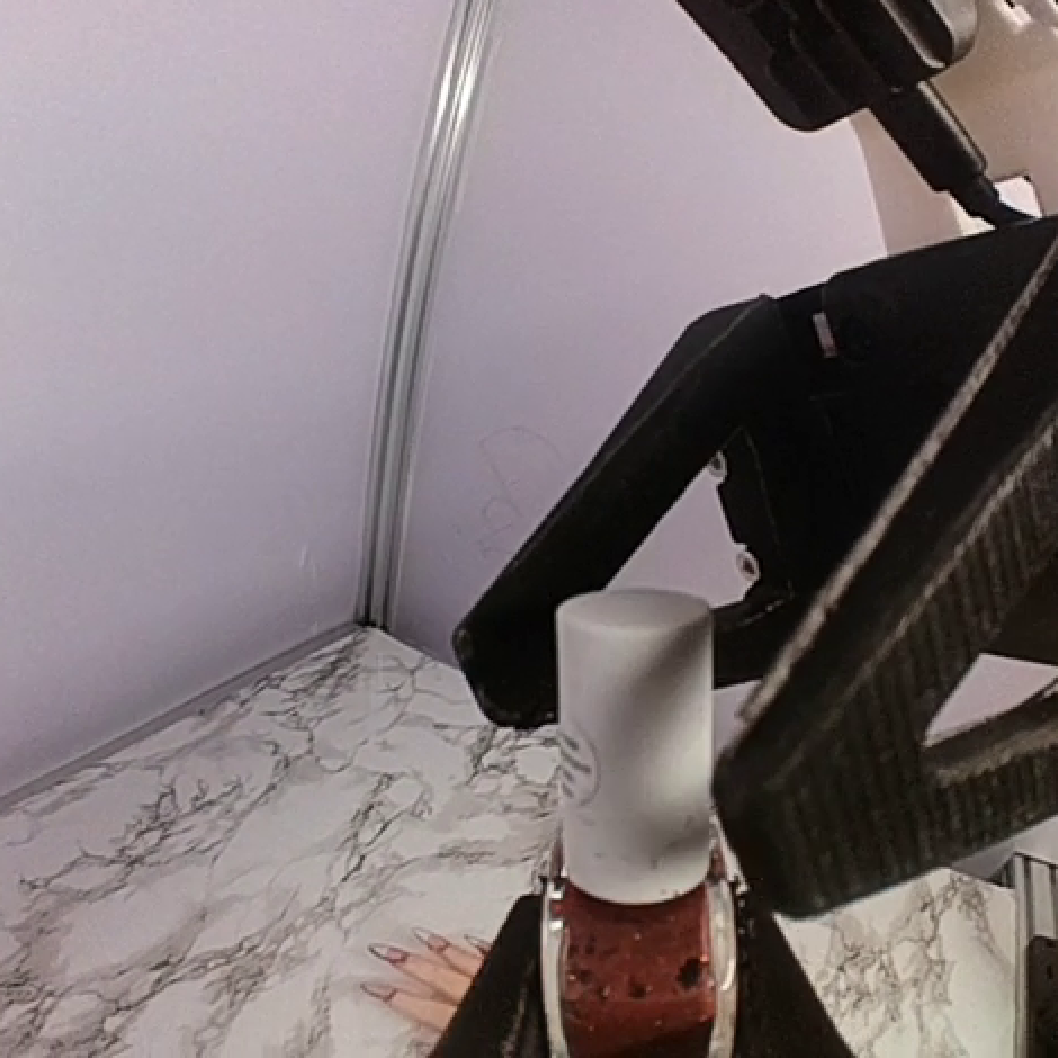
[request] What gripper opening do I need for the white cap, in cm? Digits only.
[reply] 1.5
